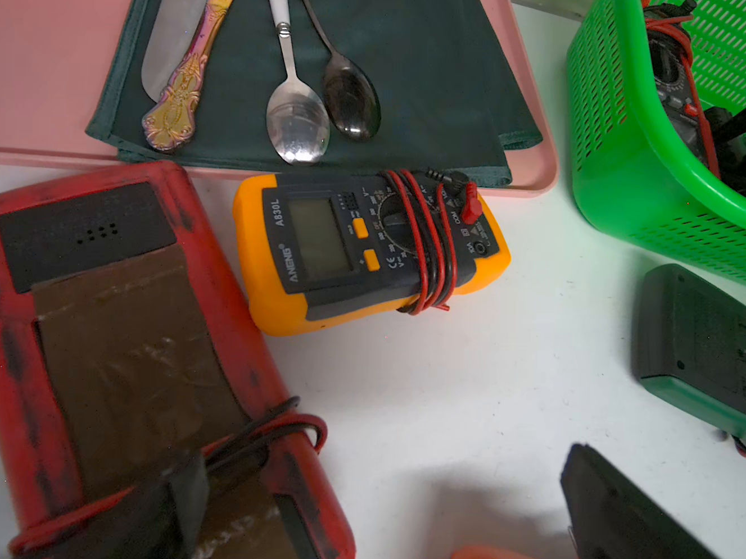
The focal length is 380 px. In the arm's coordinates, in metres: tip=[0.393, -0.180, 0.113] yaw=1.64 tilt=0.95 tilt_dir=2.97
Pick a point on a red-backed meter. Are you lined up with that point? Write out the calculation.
Red-backed meter: pixel (116, 355)
Going straight down, the gripper lands at: (322, 452)
Error right in the picture ≈ -0.083 m
Error up in the picture ≈ 0.031 m
Picture right, in the arm's axes = (cos(yaw), sin(yaw)) = (cos(1.64), sin(1.64)) = (-0.069, 0.998)
Picture up, in the arm's axes = (-sin(yaw), cos(yaw)) = (-0.998, -0.069)
Move = error right * picture right + error up * picture up = -0.083 * (-0.069, 0.998) + 0.031 * (-0.998, -0.069) = (-0.025, -0.085) m
Target = tip + move = (0.393, -0.180) + (-0.025, -0.085) = (0.368, -0.265) m
Length of the move = sqrt((-0.025)^2 + (-0.085)^2) = 0.089 m
Lined up (within 0.02 m)? 0.089 >= 0.02, so no
